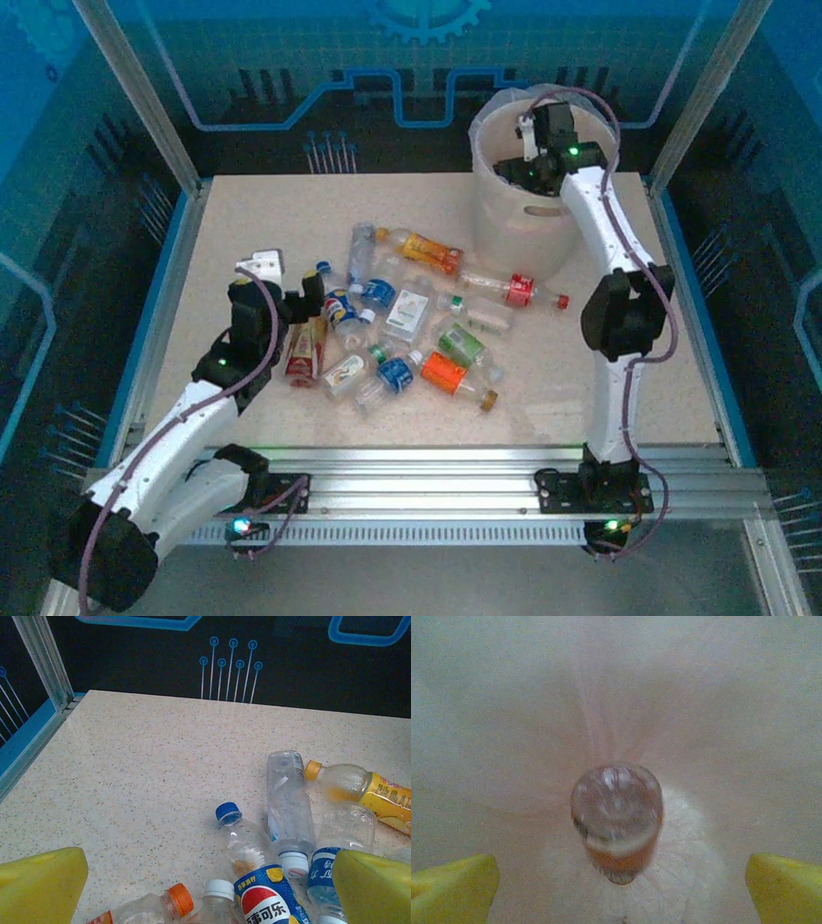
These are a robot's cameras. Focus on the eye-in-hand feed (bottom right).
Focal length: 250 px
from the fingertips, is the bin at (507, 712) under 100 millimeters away no
